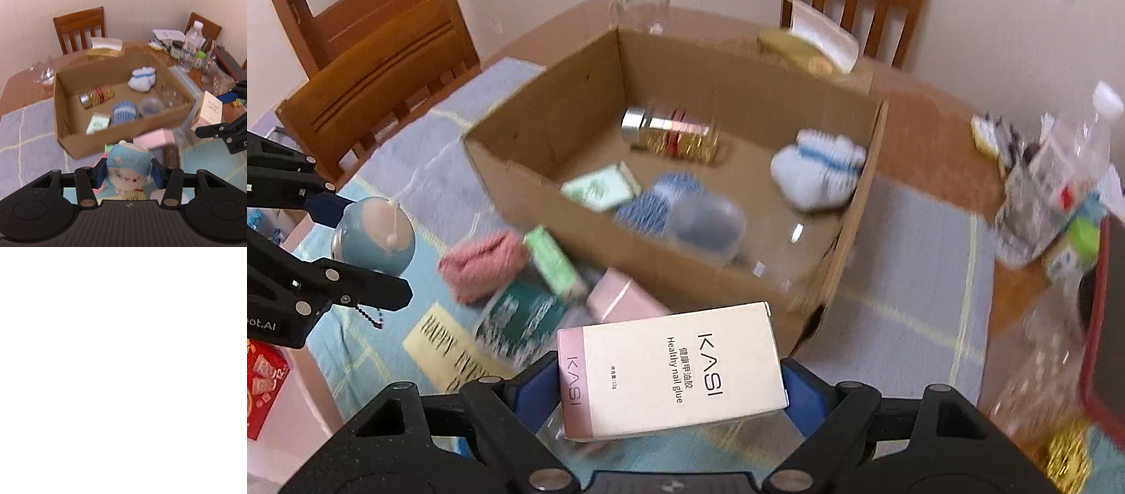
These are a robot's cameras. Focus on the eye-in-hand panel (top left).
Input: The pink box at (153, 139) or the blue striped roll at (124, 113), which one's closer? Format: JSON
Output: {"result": "pink box"}
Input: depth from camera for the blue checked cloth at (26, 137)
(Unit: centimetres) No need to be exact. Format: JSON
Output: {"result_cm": 34}
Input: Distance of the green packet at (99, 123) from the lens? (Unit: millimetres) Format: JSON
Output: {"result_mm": 334}
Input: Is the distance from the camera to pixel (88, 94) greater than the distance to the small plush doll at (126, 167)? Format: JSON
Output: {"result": true}
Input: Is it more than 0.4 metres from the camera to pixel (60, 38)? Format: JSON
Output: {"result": true}
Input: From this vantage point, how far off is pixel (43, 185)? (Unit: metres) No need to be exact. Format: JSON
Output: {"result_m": 0.08}
